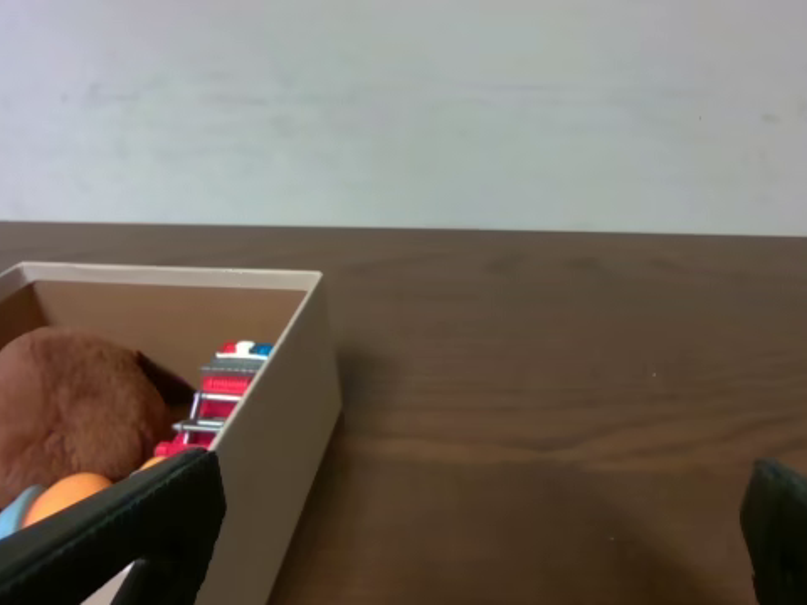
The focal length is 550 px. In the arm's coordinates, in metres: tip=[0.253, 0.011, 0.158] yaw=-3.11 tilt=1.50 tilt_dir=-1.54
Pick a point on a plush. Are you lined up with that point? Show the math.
Plush: at (58, 412)
Where the gripper would land, going straight down: below the image
Offset right in the image ≈ -0.197 m
Offset up in the image ≈ 0.127 m
Image right, in the arm's axes = (cos(yaw), sin(yaw)) = (cos(-3.11), sin(-3.11)) = (-1.000, -0.032)
Image up, in the arm's axes = (-sin(yaw), cos(yaw)) = (0.032, -1.000)
Move = offset right × image right + offset up × image up = -0.197 × (-1.000, -0.032) + 0.127 × (0.032, -1.000) = (0.201, -0.121) m
New position = tip + move = (0.253, 0.011) + (0.201, -0.121) = (0.454, -0.110) m
Distance to move = √(0.201² + (-0.121)²) = 0.235 m
Lined up (within 0.02 m)? 0.235 ≥ 0.02, so no
